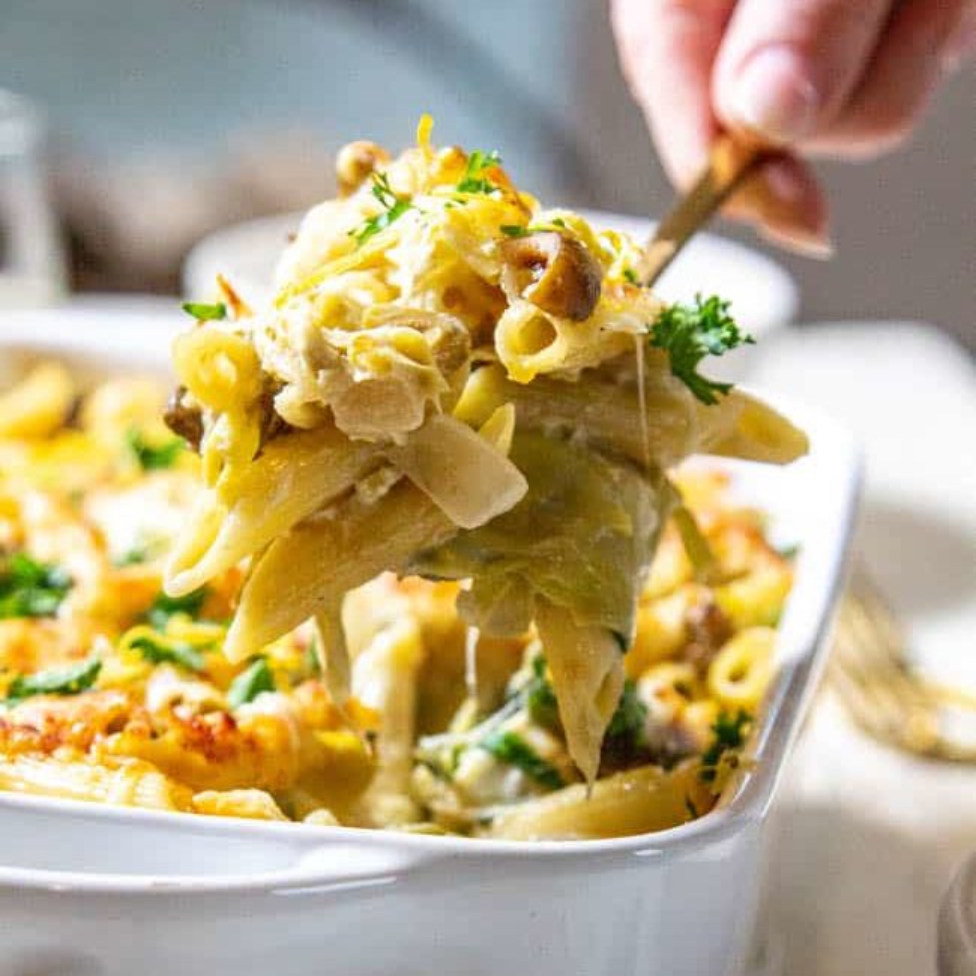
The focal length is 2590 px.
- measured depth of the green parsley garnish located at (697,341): 0.571 m
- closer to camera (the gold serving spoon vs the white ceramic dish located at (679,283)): the gold serving spoon
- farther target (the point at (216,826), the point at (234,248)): the point at (234,248)
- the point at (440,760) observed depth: 0.611 m
